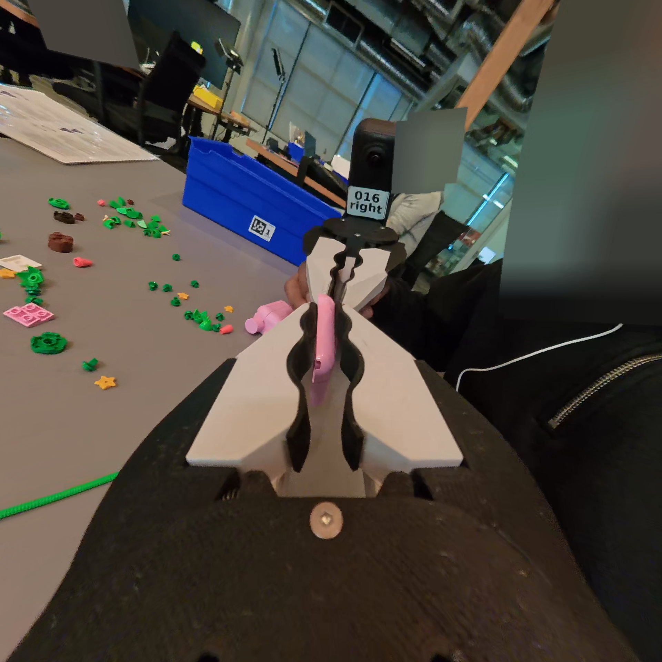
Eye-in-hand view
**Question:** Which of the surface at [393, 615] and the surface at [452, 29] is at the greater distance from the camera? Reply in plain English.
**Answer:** When the surface at [393, 615] and the surface at [452, 29] are compared by camera distance, the farther is the surface at [452, 29].

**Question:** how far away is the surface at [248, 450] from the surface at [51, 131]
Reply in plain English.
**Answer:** Straight-line distance, the surface at [51, 131] to the surface at [248, 450]: 640 mm.

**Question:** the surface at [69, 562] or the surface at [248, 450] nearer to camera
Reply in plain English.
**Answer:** Of the surface at [69, 562] and the surface at [248, 450], the camera is closer to the surface at [248, 450].

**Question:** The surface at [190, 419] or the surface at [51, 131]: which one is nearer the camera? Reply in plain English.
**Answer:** Weighing the surface at [190, 419] against the surface at [51, 131] for camera distance, the nearer is the surface at [190, 419].

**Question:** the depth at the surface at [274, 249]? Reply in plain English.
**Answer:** The surface at [274, 249] has a depth from the camera of 513 mm.

